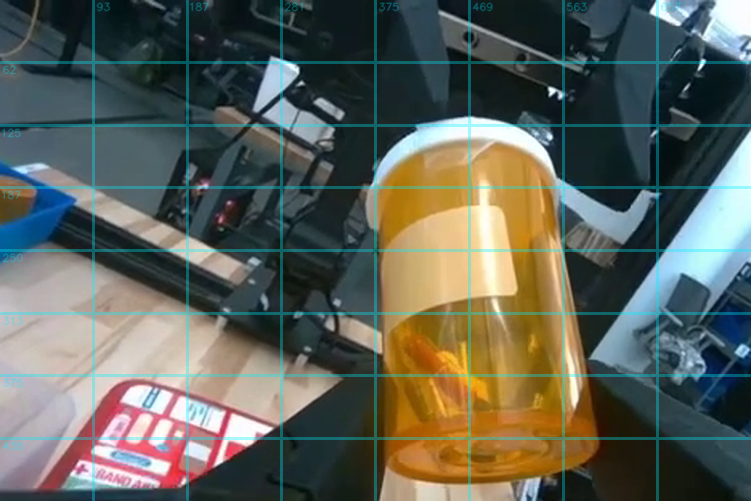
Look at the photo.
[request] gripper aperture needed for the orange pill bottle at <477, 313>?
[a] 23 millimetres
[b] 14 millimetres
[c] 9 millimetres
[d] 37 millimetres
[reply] d
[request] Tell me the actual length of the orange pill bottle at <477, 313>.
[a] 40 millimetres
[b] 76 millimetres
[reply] b
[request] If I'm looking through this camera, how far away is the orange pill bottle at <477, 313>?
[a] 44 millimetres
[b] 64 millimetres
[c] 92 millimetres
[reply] c
